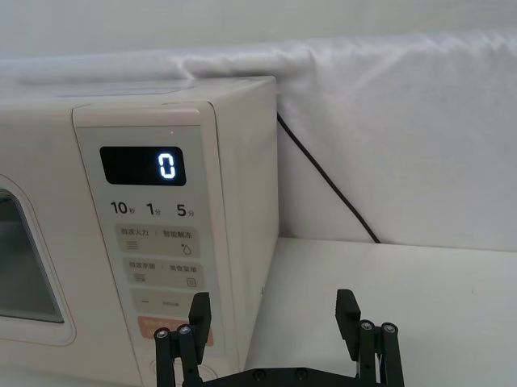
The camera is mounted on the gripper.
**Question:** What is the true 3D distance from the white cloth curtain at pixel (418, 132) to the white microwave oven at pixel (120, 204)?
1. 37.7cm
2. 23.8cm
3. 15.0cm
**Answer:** 1.

